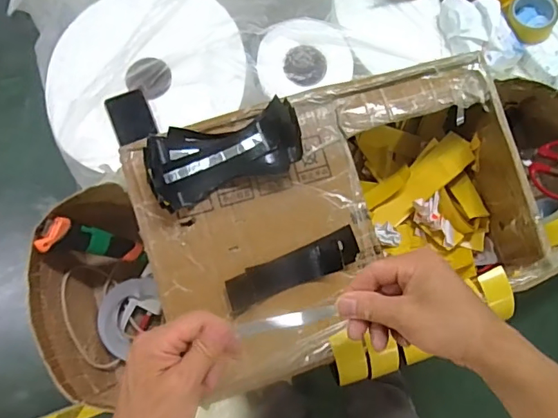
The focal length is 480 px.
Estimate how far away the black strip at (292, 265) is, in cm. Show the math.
Edges: (227, 298), (357, 242)
Physical size ≈ 16.2 cm
Size in the image = √((357 − 227)² + (298 − 242)²) = 142 px
Distance from the camera = focal length × physical size ÷ size in the image = 480 × 16.2 ÷ 142 = 54.8 cm
